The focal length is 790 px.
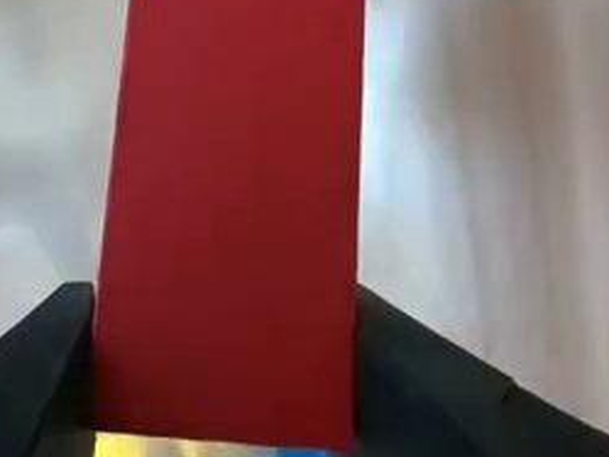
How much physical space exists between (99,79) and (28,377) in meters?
0.22

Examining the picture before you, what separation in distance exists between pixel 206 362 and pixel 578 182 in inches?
7.46

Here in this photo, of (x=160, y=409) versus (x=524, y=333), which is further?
(x=524, y=333)

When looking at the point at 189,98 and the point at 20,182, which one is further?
the point at 20,182

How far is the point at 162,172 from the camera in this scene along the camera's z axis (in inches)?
3.48

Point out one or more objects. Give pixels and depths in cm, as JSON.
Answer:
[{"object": "red block", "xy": [233, 152], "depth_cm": 9.0}]

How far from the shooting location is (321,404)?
0.289 feet

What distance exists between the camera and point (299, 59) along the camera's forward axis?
0.09 metres

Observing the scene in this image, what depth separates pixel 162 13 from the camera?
9.1 cm

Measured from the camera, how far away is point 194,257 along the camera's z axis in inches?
3.44

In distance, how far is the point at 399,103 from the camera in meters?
0.26

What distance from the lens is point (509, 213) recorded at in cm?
25.8

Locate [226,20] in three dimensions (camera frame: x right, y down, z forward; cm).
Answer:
(-0.9, -2.4, 9.1)

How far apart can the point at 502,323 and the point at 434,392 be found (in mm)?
198

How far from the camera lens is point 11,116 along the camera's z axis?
0.937ft

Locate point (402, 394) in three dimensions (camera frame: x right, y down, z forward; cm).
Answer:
(0.9, 1.6, 8.0)

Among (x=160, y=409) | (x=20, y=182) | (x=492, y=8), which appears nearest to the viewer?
(x=160, y=409)

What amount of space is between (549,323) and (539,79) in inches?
2.94
